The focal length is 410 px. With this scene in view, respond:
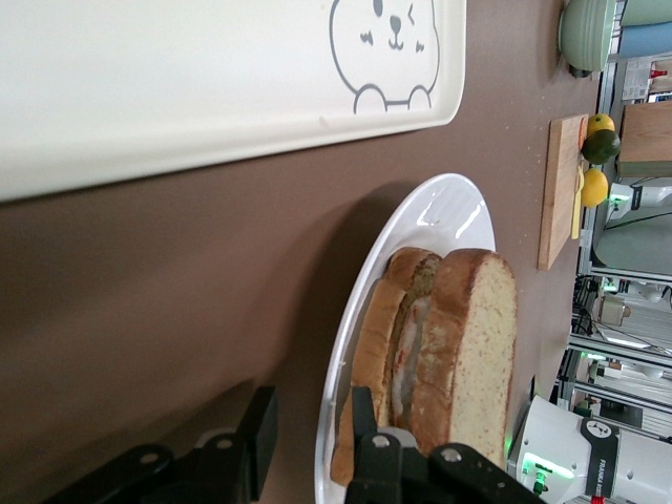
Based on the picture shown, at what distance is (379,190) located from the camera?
0.22 meters

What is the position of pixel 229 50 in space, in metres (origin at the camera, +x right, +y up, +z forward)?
(-0.035, 0.066, 0.130)

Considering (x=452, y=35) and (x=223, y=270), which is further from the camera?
(x=452, y=35)

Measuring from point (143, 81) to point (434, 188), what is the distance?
0.14 meters

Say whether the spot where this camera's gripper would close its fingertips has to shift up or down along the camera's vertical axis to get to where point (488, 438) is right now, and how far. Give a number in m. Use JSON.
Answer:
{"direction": "down", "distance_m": 0.037}

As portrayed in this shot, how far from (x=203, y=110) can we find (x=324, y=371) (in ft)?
0.42

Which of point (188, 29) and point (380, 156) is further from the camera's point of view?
point (380, 156)

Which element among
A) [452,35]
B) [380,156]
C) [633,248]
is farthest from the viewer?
[633,248]

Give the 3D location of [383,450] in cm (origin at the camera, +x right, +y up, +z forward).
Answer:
(1.2, -5.4, 11.2)

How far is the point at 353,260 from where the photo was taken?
0.21 metres

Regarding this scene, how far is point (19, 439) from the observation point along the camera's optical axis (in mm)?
96

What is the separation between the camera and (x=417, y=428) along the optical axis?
0.588 ft

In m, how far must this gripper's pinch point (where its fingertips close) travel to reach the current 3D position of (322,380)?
0.03

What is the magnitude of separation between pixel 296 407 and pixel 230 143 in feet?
0.38

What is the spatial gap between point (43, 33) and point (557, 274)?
935mm

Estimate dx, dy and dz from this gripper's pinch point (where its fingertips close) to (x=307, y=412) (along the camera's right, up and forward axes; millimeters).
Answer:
(-5, -10, 24)

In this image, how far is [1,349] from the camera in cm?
9.1

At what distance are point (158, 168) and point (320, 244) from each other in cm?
8.3

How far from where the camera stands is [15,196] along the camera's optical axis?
8.9cm

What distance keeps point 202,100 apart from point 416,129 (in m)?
0.14

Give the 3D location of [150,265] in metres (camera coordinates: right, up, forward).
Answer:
(-0.055, -0.002, 0.118)

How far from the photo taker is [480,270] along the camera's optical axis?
7.63 inches

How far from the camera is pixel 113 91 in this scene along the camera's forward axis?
103 mm

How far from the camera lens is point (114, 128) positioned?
0.10 meters

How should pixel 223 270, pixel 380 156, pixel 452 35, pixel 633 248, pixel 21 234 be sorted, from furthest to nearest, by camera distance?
pixel 633 248 > pixel 452 35 > pixel 380 156 > pixel 223 270 > pixel 21 234

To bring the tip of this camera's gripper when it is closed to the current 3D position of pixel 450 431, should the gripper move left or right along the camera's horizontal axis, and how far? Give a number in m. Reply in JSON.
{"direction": "right", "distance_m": 0.059}

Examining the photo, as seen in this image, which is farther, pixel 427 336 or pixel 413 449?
pixel 427 336
